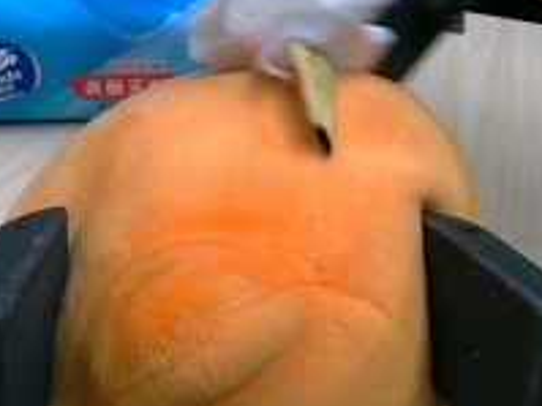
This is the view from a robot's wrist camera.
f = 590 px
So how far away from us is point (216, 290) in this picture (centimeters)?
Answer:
7.4
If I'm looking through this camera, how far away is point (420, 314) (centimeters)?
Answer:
8.8
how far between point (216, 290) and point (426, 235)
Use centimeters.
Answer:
3.6
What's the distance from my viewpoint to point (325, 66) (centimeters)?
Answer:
10.5
